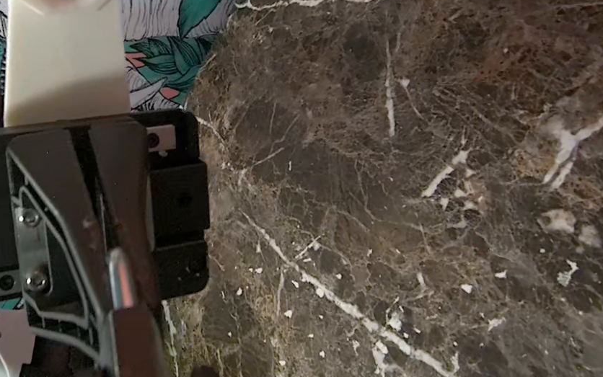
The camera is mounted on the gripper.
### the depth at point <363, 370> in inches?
14.6 inches.

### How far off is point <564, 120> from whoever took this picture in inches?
12.9 inches.

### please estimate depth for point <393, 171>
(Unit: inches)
15.8 inches.

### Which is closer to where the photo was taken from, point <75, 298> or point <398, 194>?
Point <75, 298>.

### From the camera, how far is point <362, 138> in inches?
17.0 inches.

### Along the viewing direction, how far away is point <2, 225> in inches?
6.1 inches.

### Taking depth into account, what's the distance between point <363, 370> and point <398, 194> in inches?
4.5 inches.

